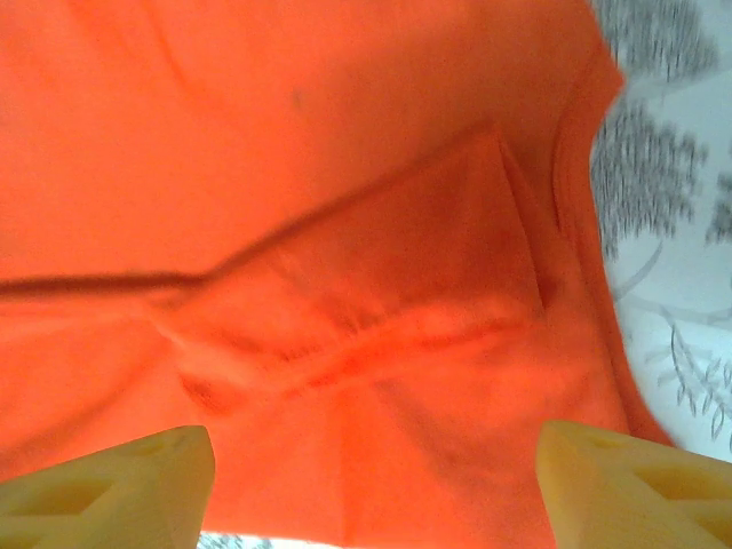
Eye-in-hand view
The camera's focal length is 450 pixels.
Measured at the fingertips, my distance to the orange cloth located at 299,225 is 13 centimeters.
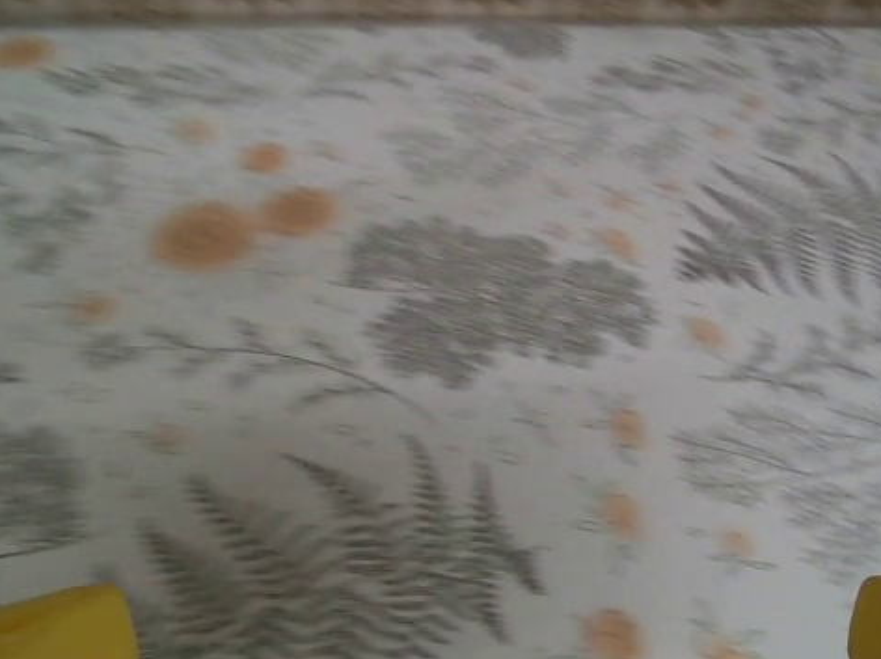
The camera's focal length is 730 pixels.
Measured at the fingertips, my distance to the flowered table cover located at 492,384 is 18 centimeters.
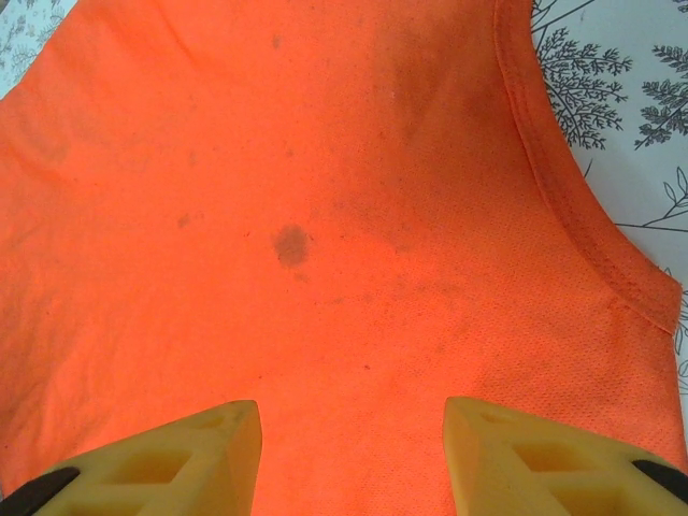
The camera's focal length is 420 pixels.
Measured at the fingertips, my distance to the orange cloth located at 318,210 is 13 centimeters.
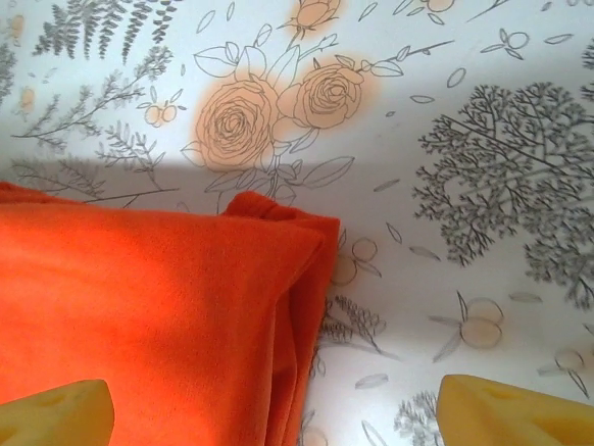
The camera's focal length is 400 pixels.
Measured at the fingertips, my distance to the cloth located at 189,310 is 4 centimeters.
